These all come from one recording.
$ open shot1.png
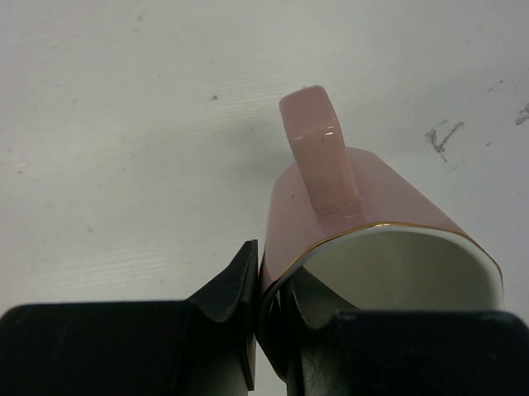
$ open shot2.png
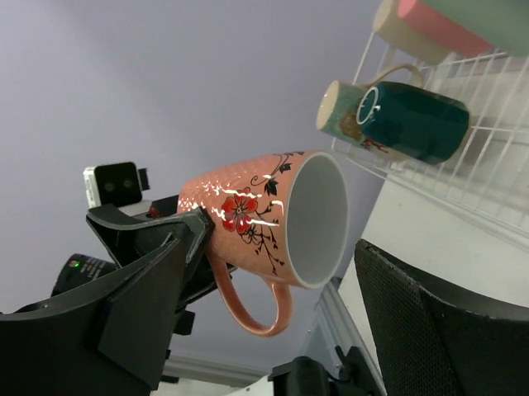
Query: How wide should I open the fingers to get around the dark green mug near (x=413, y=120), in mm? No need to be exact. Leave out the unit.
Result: 74
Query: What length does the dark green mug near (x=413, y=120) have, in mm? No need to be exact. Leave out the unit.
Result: 128
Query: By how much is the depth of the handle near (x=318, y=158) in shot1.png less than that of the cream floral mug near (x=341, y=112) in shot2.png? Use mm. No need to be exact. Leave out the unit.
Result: 334
